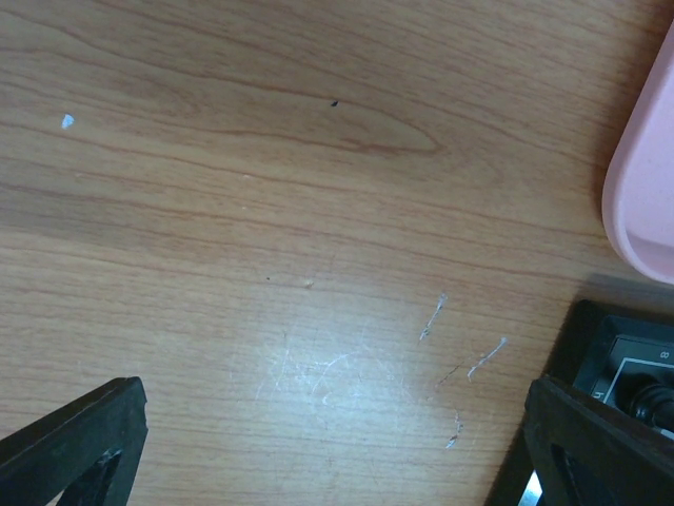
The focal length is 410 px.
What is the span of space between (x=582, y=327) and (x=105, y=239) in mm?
165

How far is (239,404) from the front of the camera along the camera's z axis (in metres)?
0.148

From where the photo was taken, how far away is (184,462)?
0.152 meters

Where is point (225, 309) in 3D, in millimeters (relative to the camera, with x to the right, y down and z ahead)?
(-35, 18, 136)

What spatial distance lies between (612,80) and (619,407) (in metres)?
0.117

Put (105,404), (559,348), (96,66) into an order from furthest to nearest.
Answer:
(559,348)
(96,66)
(105,404)

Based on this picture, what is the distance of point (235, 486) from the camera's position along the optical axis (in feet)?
0.521

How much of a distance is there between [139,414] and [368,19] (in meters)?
0.119

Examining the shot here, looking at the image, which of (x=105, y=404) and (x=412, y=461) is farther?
(x=412, y=461)

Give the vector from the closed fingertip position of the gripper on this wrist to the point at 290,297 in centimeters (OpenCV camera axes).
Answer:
(-1.5, -2.0, 4.3)

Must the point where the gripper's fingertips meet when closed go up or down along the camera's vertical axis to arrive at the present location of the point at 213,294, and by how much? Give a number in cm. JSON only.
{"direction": "up", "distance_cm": 2.2}

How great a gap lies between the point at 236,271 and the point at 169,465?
0.265 ft

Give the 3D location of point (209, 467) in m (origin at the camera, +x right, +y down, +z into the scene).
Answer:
(-0.047, 0.080, 0.154)

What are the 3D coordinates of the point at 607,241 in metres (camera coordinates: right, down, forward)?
(0.101, -0.005, 0.150)

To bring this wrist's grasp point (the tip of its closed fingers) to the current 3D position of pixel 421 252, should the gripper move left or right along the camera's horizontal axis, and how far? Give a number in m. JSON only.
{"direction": "right", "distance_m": 0.029}

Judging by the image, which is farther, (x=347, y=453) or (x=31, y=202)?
(x=347, y=453)

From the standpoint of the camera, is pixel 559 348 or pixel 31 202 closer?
pixel 31 202

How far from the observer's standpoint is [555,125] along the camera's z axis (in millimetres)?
134

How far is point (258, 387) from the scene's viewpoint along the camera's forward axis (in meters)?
0.147

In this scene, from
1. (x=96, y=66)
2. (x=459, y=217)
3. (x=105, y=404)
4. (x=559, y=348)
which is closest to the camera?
(x=105, y=404)

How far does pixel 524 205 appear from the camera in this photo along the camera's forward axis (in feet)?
0.461

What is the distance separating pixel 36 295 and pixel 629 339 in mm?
198

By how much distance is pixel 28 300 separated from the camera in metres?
0.126

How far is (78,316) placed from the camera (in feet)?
0.425

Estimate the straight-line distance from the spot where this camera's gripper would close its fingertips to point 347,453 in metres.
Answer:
0.080

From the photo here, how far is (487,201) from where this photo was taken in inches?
5.45

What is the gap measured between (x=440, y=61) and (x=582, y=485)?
11.2 centimetres
